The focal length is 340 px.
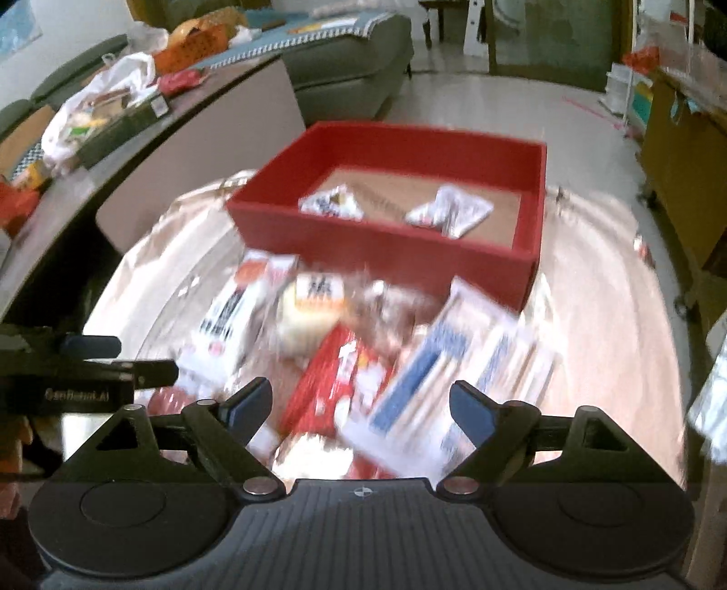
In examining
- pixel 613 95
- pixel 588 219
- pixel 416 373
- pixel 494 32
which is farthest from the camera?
pixel 494 32

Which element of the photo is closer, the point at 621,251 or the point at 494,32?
the point at 621,251

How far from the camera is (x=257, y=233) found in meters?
0.313

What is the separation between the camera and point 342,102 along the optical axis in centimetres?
80.6

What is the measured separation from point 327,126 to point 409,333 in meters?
0.289

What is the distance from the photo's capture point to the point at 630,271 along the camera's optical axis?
25.2 cm

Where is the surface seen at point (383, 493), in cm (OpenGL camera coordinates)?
(0.4, -3.3, -5.4)

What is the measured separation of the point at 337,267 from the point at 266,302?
69 millimetres

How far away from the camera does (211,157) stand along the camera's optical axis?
51.4 centimetres

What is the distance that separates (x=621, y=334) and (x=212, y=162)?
0.628 meters

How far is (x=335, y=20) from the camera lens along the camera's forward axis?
0.700 meters

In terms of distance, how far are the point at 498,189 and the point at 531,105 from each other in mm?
1140

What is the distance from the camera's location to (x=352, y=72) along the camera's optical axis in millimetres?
729

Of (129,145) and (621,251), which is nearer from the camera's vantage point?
(621,251)

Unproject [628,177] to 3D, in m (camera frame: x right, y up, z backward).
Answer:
(0.797, 0.390, -0.727)

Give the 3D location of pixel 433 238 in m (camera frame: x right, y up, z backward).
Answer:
(0.048, 0.046, -0.222)

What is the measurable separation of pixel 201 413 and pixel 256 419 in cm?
2.7

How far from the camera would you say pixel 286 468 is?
199 millimetres

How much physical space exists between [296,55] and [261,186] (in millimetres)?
632

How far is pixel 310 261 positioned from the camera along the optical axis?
1.016 ft

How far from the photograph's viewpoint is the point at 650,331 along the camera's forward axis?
0.214m

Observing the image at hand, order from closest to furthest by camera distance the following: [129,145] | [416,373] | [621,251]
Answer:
[416,373] < [621,251] < [129,145]

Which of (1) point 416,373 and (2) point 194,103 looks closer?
(1) point 416,373
